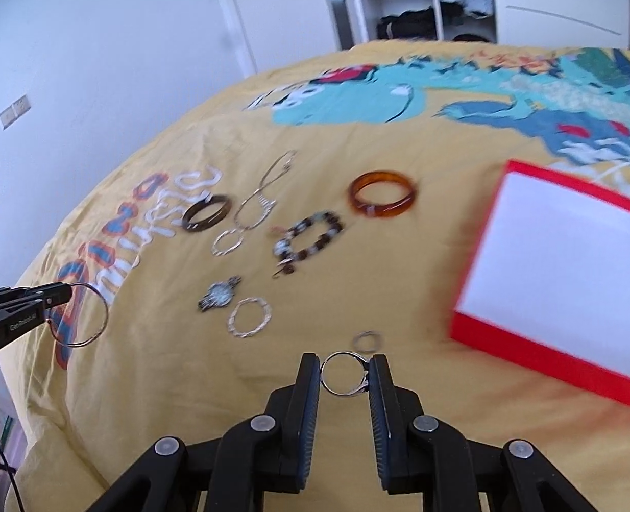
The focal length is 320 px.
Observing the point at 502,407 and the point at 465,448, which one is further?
the point at 502,407

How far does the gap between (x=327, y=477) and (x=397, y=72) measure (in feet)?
2.743

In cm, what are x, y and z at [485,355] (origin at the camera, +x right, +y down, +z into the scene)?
(11.8, 6.8, 18.7)

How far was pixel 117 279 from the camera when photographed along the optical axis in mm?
358

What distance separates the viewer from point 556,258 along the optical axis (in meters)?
0.221

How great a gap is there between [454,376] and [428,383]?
1.9 cm

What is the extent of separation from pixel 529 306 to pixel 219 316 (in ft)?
0.873

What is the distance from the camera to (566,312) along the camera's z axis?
18.7 cm

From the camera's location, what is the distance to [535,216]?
10.20 inches

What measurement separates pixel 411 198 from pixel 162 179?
1.550 ft

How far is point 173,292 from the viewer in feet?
1.035

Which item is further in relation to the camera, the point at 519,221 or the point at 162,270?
the point at 162,270

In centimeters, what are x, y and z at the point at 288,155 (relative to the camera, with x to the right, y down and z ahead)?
(-4.3, -15.5, 46.8)

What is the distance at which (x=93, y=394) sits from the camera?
0.776 ft

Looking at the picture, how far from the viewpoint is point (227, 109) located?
0.813m

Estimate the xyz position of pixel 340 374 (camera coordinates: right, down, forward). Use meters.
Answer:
(0.013, 0.063, 0.160)

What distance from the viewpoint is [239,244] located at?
345 millimetres

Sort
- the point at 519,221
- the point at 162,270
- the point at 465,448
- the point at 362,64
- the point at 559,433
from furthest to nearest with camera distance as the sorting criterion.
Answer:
the point at 362,64 → the point at 162,270 → the point at 519,221 → the point at 559,433 → the point at 465,448

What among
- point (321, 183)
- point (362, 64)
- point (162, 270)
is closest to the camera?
point (162, 270)

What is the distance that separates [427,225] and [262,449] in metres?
0.266

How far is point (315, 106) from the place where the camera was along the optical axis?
0.613 m

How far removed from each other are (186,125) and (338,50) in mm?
1375

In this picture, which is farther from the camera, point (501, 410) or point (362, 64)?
point (362, 64)
